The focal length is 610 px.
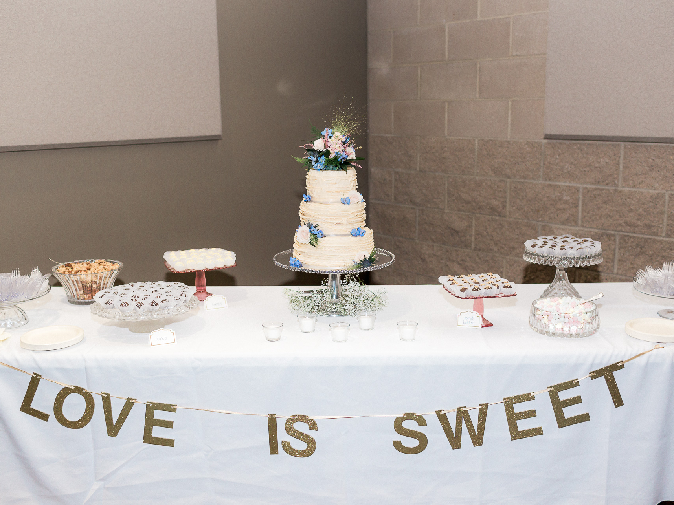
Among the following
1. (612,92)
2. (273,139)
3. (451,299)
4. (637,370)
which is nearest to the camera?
(637,370)

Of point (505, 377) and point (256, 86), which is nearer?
point (505, 377)

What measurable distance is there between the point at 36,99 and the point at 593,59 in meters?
2.55

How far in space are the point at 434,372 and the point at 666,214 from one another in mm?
1704

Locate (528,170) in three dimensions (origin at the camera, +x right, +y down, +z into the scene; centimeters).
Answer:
(103, -44, 328)

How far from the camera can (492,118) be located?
337cm

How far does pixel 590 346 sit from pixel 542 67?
180cm

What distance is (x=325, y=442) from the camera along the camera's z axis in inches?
72.6

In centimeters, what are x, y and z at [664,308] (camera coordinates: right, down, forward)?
(113, 20, 212)

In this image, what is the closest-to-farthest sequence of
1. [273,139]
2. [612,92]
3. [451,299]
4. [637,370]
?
1. [637,370]
2. [451,299]
3. [612,92]
4. [273,139]

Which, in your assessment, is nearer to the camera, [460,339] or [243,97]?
[460,339]

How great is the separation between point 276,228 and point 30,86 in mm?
1498

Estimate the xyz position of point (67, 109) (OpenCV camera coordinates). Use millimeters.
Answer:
(-1180, -627, 2677)

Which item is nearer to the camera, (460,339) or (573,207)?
(460,339)

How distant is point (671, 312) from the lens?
6.75ft

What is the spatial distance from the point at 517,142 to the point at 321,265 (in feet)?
5.72

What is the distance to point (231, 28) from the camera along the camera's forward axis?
3.19 meters

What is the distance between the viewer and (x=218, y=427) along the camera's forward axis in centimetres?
185

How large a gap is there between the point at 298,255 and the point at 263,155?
1499 millimetres

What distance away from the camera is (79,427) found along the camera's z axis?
6.05 feet

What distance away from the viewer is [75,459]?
187cm

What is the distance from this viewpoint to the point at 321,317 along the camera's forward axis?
209 cm

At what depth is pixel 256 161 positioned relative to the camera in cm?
343
